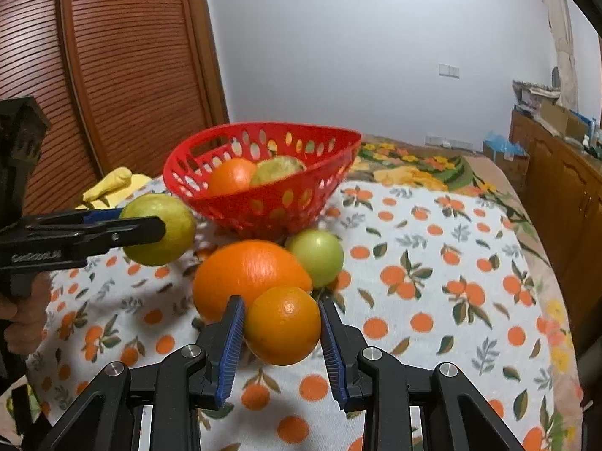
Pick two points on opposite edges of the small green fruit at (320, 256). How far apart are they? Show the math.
True size ≈ 4.9 cm
Opposite edges: (303, 231), (336, 278)
Size in pixels = √((336 − 303)² + (278 − 231)²) = 57 px
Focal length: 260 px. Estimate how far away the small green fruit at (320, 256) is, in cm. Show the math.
Distance = focal length × true size ÷ size in pixels = 260 × 4.9 ÷ 57 = 22.4 cm
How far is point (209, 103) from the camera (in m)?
1.267
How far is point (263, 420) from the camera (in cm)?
14.6
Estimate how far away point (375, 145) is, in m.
1.212
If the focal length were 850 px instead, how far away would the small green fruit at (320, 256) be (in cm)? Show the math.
Distance = focal length × true size ÷ size in pixels = 850 × 4.9 ÷ 57 = 73.1 cm
